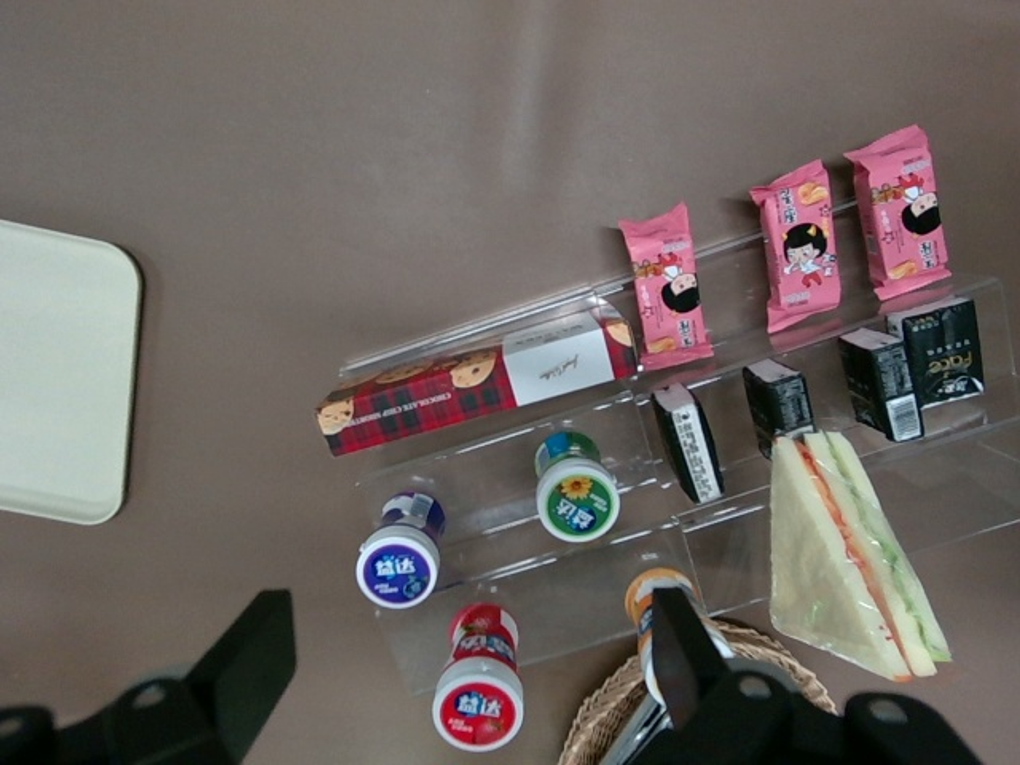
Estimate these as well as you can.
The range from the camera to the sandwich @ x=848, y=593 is 0.35 m.
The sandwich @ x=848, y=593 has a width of 0.09 m.
